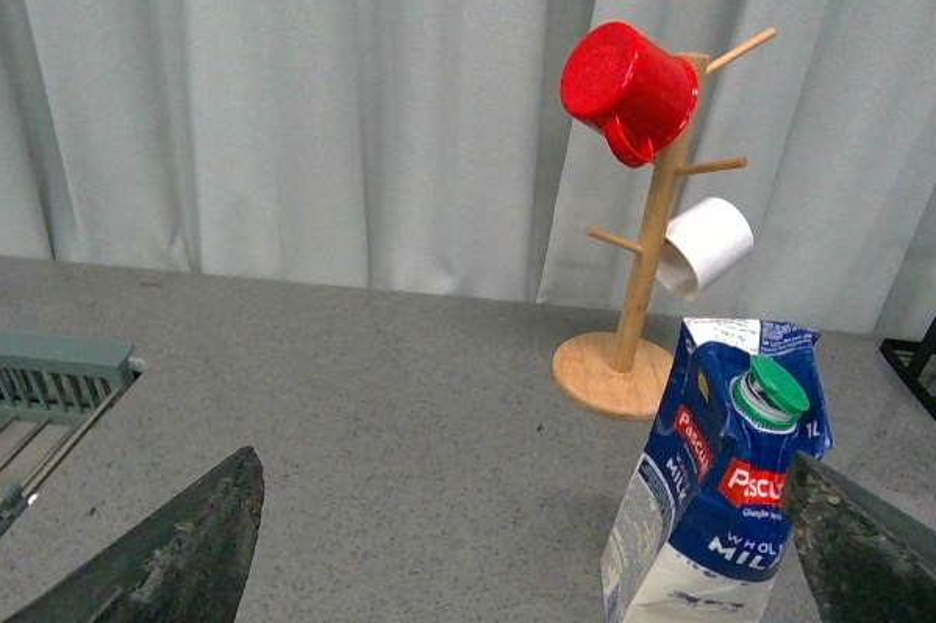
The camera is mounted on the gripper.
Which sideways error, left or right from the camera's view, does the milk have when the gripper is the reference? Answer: right
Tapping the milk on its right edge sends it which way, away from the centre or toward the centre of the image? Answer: toward the centre
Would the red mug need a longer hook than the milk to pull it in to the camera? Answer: yes
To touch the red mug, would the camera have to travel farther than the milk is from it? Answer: yes
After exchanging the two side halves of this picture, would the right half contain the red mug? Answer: no
